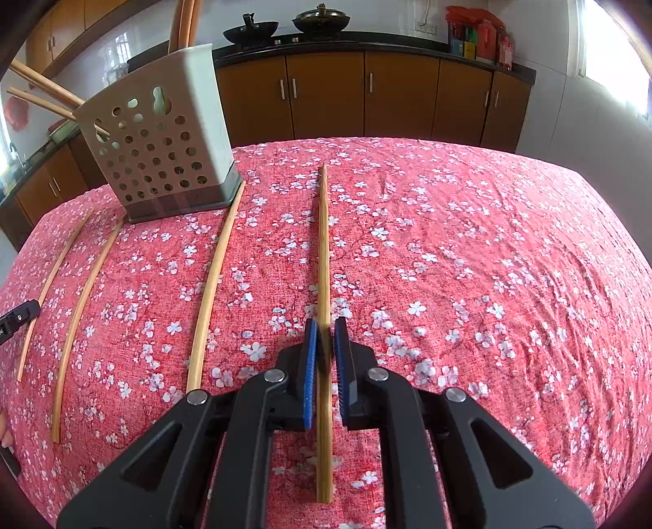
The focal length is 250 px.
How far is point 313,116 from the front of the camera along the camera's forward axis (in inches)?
45.14

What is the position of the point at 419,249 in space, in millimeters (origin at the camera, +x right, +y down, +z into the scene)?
(66, -11, 169)

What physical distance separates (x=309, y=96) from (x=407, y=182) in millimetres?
1141

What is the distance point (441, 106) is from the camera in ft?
3.65

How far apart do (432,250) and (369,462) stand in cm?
14.1

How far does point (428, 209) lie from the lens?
0.652ft

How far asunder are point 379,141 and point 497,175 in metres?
0.16

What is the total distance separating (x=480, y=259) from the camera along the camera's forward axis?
16.0 centimetres

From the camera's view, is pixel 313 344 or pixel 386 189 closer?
pixel 313 344

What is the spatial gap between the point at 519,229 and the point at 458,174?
0.10 m

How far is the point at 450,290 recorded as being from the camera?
0.14 meters

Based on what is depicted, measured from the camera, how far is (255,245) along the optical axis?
0.18 m

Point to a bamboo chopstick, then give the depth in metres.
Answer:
(323, 252), 0.164 metres

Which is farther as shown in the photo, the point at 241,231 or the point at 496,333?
the point at 241,231

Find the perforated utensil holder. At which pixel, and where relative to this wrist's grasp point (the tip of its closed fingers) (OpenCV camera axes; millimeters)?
[162, 142], offset (-131, -134, 23)

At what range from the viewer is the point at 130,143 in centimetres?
14.4

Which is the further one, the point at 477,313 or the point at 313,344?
the point at 477,313

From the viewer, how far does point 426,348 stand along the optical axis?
0.12 m

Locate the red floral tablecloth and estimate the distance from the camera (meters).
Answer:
(489,265), 0.156 meters

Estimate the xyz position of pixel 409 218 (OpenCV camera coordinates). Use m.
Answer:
(0.067, -0.037, 0.191)

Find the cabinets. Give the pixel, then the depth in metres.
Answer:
(366, 97), 1.085 metres
